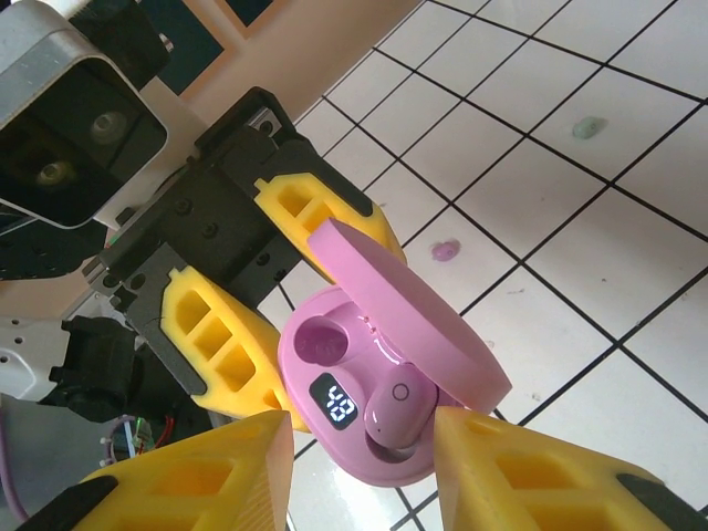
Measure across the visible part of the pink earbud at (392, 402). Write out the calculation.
Real size: about 1.5 cm
Endpoints: (374, 391), (426, 422)
Size in pixels = sqrt((426 - 374)^2 + (422 - 391)^2) = 61 px
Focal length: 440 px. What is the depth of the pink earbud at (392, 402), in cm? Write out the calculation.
Distance from the camera = focal length * real size / size in pixels = 440 * 1.5 / 61 = 10.8 cm
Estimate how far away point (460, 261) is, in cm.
41.0
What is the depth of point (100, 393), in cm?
40.3
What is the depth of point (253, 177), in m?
0.14
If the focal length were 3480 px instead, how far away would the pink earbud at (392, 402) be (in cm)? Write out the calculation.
Distance from the camera = focal length * real size / size in pixels = 3480 * 1.5 / 61 = 85.6 cm
